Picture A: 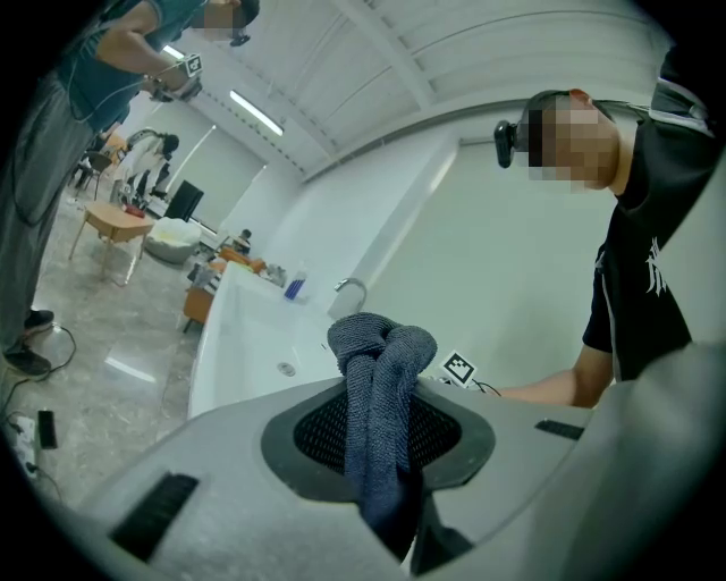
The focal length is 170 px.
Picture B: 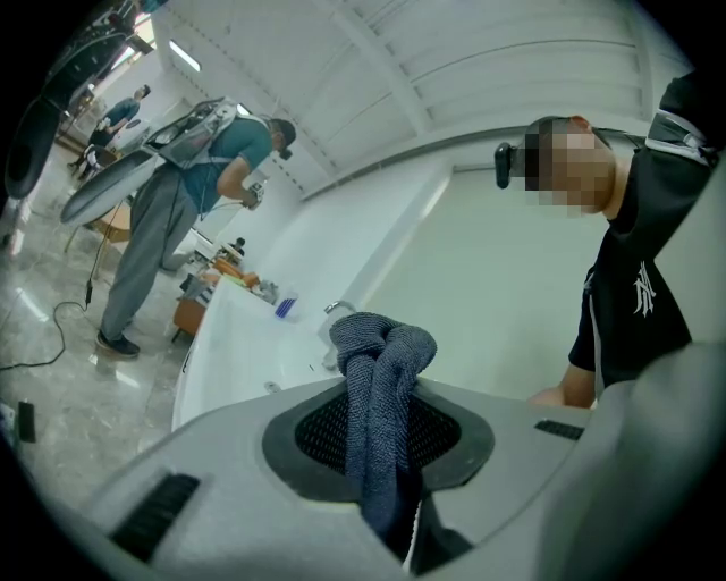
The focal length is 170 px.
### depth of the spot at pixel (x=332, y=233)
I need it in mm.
1544 millimetres

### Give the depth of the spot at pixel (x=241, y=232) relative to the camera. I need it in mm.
3342 millimetres

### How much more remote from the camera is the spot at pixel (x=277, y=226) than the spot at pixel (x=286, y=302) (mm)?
2940 millimetres

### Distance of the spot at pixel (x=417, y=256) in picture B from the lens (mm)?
1010 millimetres

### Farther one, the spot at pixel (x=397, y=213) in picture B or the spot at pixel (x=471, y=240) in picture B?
the spot at pixel (x=397, y=213) in picture B

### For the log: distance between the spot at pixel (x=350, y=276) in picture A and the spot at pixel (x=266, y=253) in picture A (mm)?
2574 millimetres

